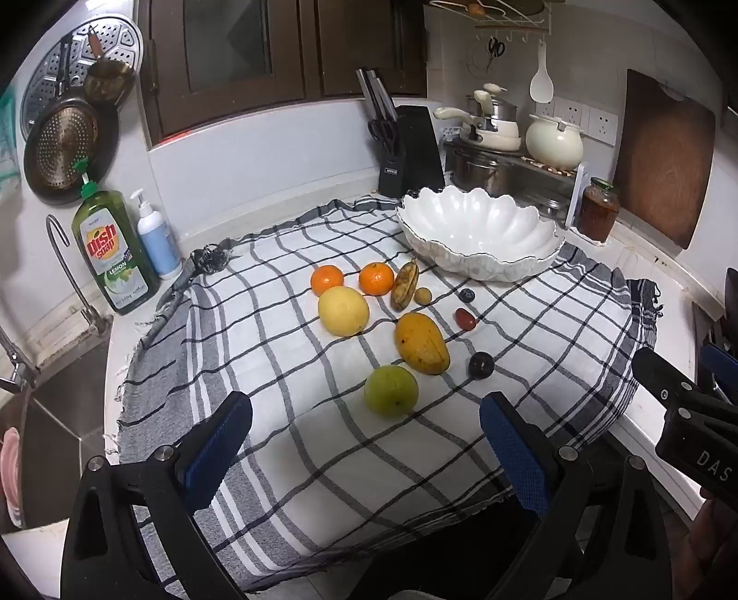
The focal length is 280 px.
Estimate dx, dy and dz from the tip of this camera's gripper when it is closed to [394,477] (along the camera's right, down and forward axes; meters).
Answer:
(0.024, 0.104, 0.081)

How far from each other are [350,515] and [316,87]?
2.579 feet

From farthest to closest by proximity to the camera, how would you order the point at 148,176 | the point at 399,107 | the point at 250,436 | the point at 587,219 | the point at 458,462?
the point at 399,107, the point at 587,219, the point at 148,176, the point at 250,436, the point at 458,462

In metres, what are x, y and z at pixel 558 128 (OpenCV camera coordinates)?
(0.449, -0.430, 0.439)

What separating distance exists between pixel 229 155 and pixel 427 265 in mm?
445

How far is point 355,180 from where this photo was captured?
2.139 feet

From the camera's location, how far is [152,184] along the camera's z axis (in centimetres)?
39.3

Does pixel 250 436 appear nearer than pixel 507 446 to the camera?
No

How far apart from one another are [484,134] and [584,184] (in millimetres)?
280

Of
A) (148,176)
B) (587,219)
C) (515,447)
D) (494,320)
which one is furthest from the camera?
(587,219)

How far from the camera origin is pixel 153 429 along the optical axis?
0.776 feet

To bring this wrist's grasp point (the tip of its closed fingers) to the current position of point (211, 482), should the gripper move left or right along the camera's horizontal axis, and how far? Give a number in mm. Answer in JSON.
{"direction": "left", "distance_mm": 46}

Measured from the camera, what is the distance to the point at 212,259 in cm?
45.5

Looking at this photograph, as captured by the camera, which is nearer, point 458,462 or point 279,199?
point 458,462

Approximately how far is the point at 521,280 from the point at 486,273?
0.097 meters

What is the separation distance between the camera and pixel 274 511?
7.39 inches

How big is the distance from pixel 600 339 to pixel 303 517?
41.9cm

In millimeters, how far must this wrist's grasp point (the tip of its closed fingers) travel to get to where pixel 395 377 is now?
115

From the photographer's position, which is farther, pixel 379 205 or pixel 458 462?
pixel 379 205

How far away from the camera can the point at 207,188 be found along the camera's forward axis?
474 mm

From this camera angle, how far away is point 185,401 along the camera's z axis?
266mm

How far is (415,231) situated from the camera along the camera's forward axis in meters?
0.473

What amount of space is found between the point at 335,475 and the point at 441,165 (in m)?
0.706

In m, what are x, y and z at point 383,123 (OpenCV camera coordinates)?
(0.039, -0.409, 0.514)

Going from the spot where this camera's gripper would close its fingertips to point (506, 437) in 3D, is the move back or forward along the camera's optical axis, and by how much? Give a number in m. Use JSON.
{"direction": "back", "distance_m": 0.052}

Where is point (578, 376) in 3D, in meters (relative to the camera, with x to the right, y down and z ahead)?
(0.256, 0.076, 0.266)

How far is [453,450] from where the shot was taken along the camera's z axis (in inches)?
8.90
